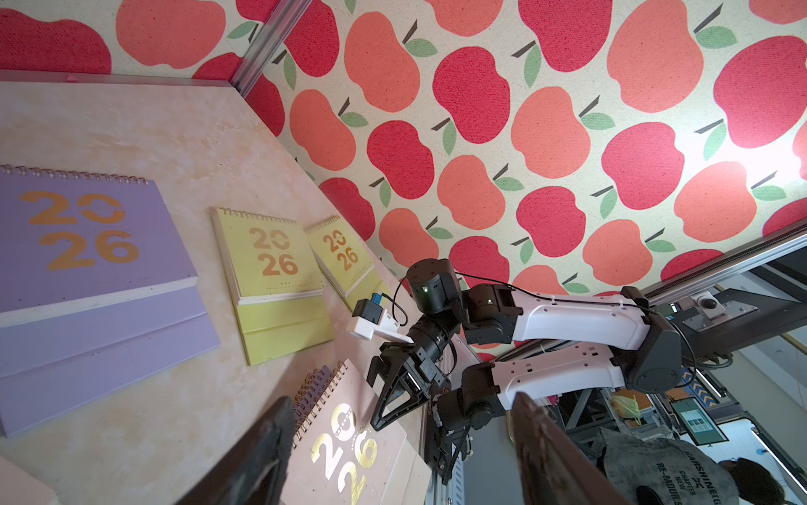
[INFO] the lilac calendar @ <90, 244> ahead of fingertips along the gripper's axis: 184 millimeters
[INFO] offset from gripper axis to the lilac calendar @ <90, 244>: left 301 millimeters, down 34 millimeters
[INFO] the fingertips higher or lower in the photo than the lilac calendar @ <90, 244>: lower
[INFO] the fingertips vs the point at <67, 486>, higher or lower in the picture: higher
